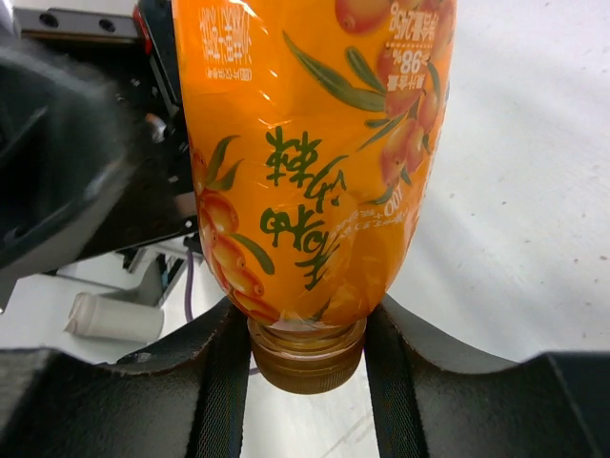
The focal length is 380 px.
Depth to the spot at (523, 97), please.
Around 0.323 meters.
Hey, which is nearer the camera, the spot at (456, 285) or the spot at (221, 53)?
Looks like the spot at (221, 53).
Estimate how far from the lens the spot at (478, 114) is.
Roughly 0.355 meters.
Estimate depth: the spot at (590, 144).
Depth: 0.269 meters.
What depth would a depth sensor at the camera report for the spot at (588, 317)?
The spot at (588, 317) sits about 0.238 meters away.
